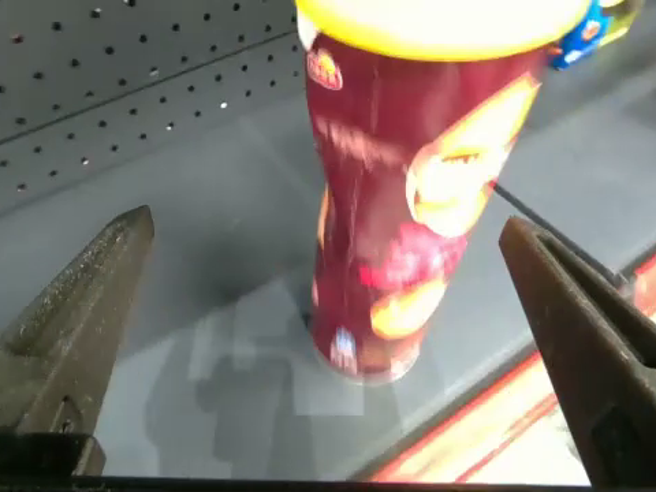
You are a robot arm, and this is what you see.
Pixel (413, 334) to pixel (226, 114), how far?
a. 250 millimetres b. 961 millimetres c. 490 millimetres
a
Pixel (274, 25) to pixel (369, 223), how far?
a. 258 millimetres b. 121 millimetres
a
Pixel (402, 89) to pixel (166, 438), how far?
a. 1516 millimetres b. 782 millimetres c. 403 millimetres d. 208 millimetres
d
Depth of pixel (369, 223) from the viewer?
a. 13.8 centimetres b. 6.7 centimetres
a
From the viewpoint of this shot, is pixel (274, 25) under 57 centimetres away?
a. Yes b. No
a
